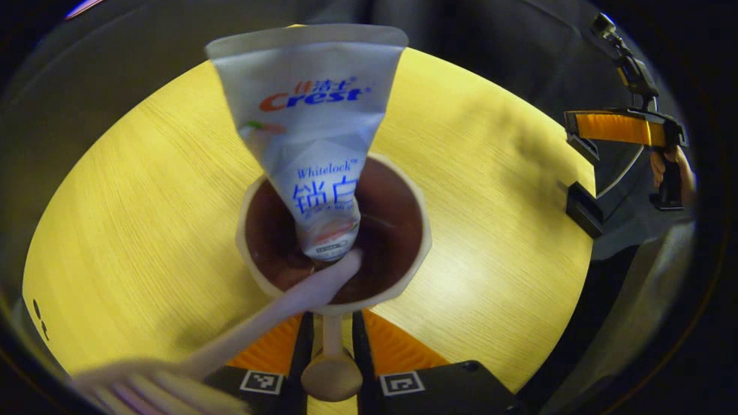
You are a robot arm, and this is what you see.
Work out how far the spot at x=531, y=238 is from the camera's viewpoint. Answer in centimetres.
21.5 centimetres

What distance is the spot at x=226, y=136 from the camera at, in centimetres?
22.6 centimetres

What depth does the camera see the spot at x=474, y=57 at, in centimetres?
59.0 centimetres

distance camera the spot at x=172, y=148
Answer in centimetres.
21.3 centimetres

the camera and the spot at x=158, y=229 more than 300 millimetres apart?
no

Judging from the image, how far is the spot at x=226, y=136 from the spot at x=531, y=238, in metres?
0.361 metres

